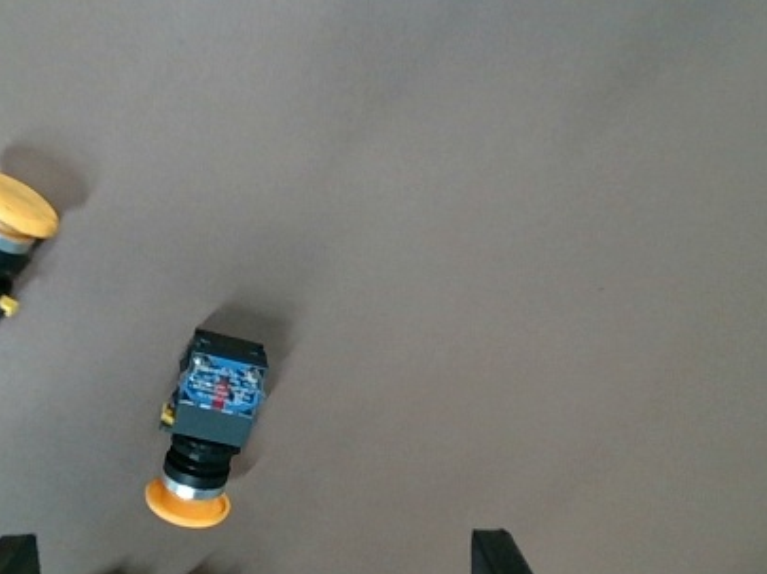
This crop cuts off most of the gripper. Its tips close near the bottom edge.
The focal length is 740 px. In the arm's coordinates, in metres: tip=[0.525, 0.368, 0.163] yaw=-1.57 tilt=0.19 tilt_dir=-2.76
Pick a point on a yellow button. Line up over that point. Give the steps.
Yellow button: pixel (8, 205)
Going straight down, the gripper lands at: (249, 303)
Gap right in the picture ≈ -0.089 m
Gap up in the picture ≈ 0.052 m
Picture right, in the arm's axes = (cos(yaw), sin(yaw)) = (cos(-1.57), sin(-1.57)) = (0.001, -1.000)
Picture up, in the arm's axes = (-sin(yaw), cos(yaw)) = (1.000, 0.001)
Move = gap right * picture right + gap up * picture up = -0.089 * (0.001, -1.000) + 0.052 * (1.000, 0.001) = (0.052, 0.089) m
New position = tip + move = (0.525, 0.368) + (0.052, 0.089) = (0.577, 0.457) m
Distance to move = sqrt(0.052^2 + 0.089^2) = 0.103 m
Lined up already (within 0.02 m)? 0.103 >= 0.02, so no
